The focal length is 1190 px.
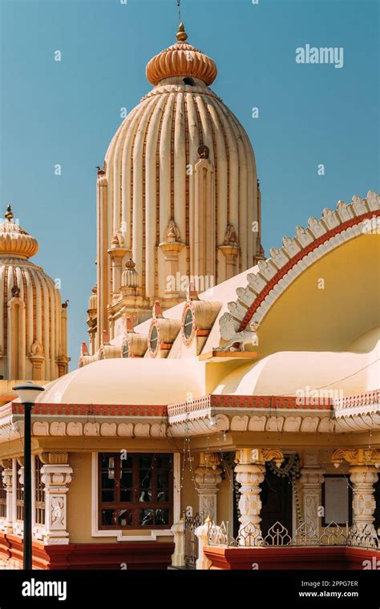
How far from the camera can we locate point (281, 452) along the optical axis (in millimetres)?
21734

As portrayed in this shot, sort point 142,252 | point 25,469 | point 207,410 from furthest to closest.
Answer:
point 142,252
point 207,410
point 25,469

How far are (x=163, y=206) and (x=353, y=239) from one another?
15.9 m

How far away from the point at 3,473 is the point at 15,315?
17.5 m

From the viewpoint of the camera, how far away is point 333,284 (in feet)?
78.3

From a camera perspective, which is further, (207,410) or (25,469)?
(207,410)

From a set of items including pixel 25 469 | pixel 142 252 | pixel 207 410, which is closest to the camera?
pixel 25 469

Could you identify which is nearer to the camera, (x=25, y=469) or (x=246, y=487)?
(x=25, y=469)

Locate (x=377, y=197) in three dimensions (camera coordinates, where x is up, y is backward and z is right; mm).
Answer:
(2074, -23125, 3628)

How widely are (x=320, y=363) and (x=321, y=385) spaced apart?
22.7 inches

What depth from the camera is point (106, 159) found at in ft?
134

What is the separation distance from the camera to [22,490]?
27000mm

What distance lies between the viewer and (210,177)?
38.4 m

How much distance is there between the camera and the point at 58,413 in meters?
22.8

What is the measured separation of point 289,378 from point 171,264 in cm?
1699

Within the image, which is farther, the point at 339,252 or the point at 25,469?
the point at 339,252

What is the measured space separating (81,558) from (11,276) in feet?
79.2

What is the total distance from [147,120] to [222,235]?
15.0ft

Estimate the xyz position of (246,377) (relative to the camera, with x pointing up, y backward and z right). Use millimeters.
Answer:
(-1369, -22266, 1055)

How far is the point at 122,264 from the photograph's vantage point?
3959cm

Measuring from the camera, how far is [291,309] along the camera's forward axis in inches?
934

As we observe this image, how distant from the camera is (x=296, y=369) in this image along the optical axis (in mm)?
22000

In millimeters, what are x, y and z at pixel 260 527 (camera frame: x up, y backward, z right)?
(-4181, -22344, 1314)
